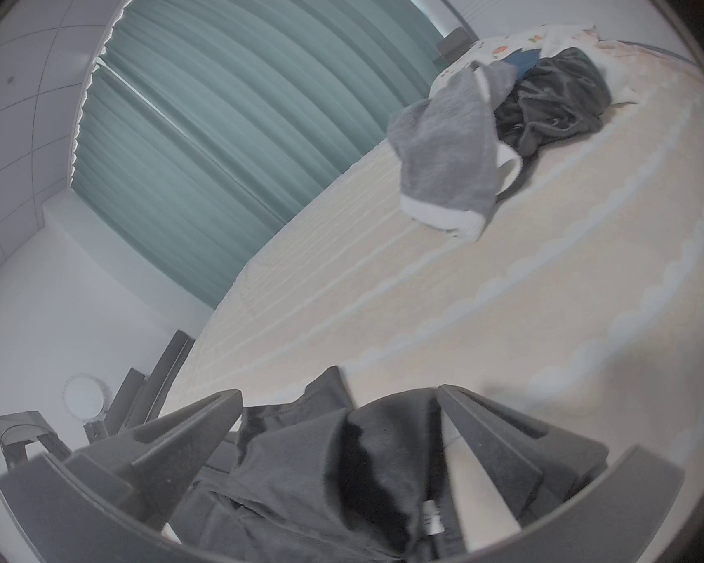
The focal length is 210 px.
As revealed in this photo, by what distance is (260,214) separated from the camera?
1553 mm

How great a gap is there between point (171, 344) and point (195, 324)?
14.41 inches

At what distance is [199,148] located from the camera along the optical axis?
118.7cm

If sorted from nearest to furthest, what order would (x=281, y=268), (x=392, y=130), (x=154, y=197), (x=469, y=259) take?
(x=469, y=259)
(x=392, y=130)
(x=281, y=268)
(x=154, y=197)

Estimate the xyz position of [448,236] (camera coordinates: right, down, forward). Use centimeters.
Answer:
(10.5, -4.8, 22.0)

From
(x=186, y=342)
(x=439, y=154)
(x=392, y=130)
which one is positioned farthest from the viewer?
(x=186, y=342)

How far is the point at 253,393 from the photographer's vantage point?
27.7 centimetres

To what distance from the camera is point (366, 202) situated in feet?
1.522

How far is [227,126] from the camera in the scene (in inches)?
44.30

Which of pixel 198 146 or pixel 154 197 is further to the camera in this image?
pixel 154 197

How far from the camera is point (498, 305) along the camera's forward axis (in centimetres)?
13.7

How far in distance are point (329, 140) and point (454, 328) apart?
1475 mm

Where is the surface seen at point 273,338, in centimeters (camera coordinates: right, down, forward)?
(-13.6, 10.0, 34.9)

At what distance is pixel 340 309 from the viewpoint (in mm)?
271

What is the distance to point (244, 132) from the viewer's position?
1.172 meters

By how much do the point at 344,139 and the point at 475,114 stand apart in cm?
134.9

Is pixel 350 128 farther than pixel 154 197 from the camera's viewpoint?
No

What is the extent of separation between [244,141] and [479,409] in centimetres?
172.1

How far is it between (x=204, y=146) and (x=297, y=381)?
177.3 cm

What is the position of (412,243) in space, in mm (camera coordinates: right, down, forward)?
(74, -47, 256)

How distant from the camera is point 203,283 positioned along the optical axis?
6.566ft

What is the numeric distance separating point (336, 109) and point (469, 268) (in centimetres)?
144.5

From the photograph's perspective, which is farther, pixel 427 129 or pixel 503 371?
pixel 427 129
